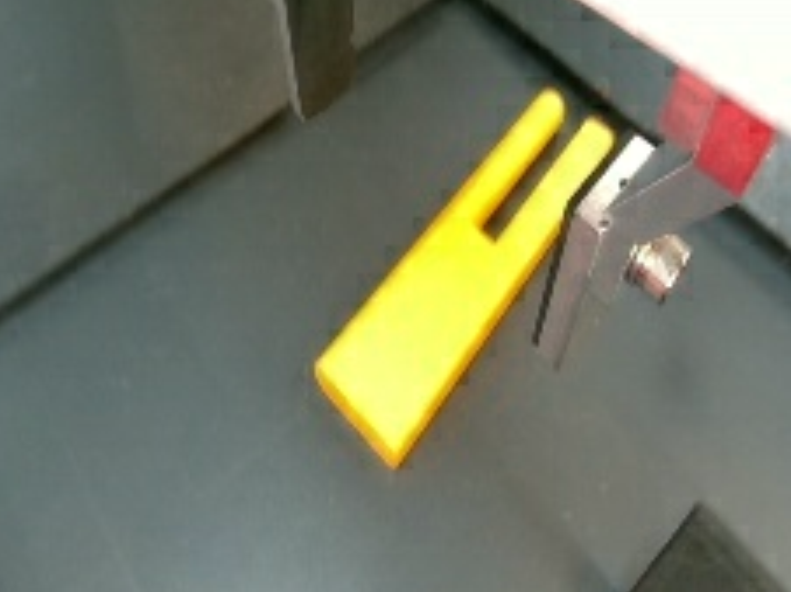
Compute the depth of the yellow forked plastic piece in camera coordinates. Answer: around 192 mm
